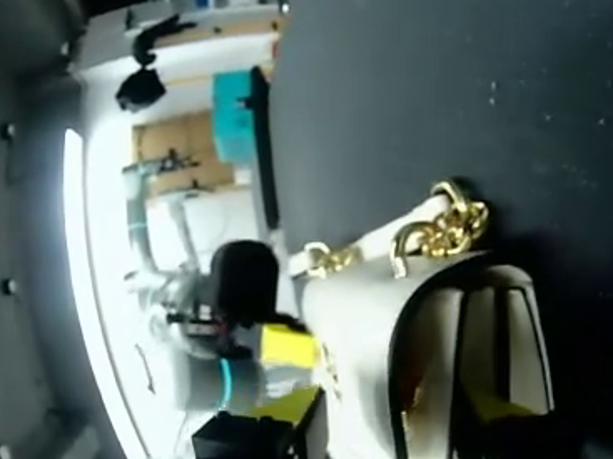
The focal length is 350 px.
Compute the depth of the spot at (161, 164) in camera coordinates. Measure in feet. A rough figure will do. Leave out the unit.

5

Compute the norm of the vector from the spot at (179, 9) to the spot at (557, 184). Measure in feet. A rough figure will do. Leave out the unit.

13

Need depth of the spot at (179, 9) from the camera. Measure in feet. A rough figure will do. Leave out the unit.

10

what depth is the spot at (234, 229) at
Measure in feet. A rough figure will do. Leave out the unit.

9

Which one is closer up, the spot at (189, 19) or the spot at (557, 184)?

spot at (557, 184)

